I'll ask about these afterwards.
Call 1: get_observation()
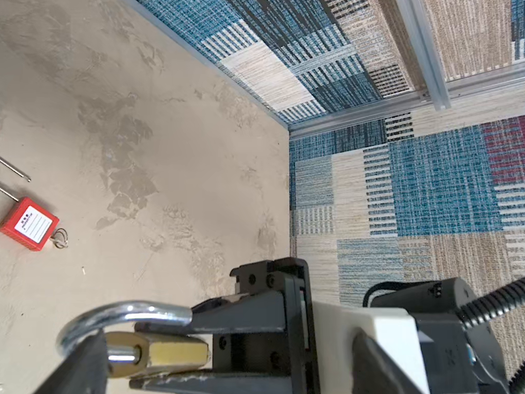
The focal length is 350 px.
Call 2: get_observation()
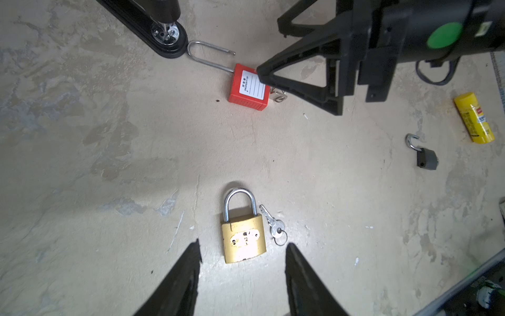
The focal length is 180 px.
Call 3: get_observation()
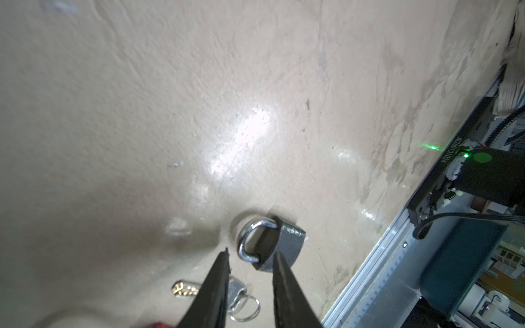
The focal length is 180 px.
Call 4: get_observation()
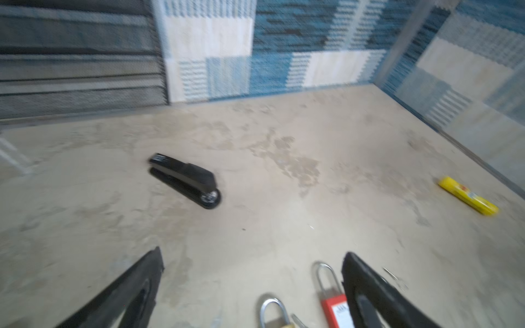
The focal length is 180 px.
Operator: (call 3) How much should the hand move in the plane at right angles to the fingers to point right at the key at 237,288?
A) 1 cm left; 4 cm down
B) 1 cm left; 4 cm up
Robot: A
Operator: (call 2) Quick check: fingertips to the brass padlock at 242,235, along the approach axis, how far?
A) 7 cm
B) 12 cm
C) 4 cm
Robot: A
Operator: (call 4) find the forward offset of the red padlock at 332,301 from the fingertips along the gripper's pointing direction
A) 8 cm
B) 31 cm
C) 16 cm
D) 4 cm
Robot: A
